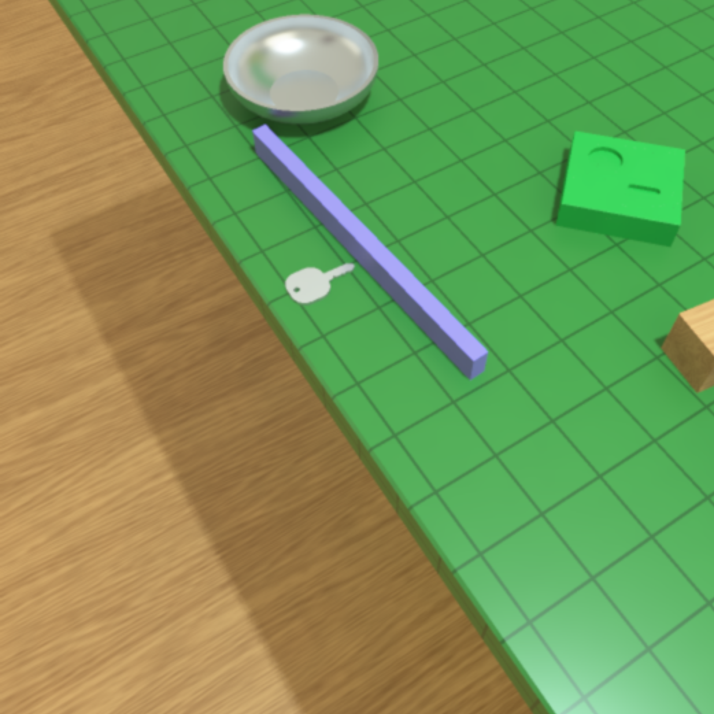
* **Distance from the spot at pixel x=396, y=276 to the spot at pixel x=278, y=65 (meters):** 0.234 m
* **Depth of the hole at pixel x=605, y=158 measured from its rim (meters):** 0.003 m
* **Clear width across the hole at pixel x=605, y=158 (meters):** 0.023 m
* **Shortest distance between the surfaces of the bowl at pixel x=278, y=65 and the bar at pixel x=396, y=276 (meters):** 0.007 m
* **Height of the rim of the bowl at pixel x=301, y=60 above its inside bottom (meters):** 0.027 m
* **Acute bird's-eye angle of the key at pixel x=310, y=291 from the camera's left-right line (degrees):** 29°
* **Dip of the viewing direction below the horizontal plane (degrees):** 57°
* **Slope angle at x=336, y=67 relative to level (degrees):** 24°
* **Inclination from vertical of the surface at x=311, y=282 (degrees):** 90°
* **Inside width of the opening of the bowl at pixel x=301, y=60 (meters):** 0.104 m
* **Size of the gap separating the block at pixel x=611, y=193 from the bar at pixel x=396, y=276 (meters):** 0.110 m
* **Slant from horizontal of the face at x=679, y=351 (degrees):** 90°
